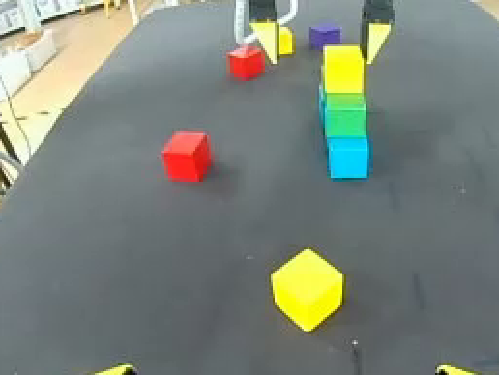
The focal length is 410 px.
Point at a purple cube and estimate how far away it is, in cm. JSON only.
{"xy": [323, 35], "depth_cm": 49.5}
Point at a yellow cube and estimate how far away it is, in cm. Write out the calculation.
Location: (308, 287)
Edge pixels: (284, 265), (332, 313)
Apparent span = √((332 - 284)² + (313 - 265)²) = 68 px
Physical span ≈ 4.0 cm
Distance from the camera = focal length · physical span / apparent span = 410 · 4.0 / 68 = 24.1 cm
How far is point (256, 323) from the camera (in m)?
0.245
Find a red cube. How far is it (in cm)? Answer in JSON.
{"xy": [186, 155], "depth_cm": 32.0}
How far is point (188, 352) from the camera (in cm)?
23.2
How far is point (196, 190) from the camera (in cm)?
33.2
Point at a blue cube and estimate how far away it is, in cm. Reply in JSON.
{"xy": [347, 151], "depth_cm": 31.5}
